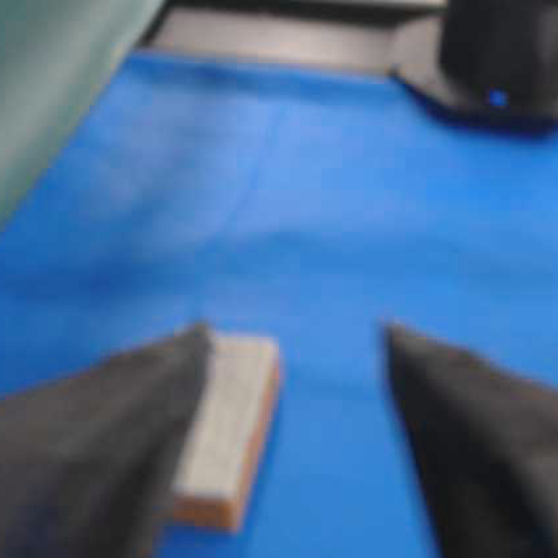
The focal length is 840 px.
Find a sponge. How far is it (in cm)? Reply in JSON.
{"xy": [228, 427], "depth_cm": 43.4}
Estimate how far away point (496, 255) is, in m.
0.587
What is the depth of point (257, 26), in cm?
87.6
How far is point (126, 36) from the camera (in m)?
0.783
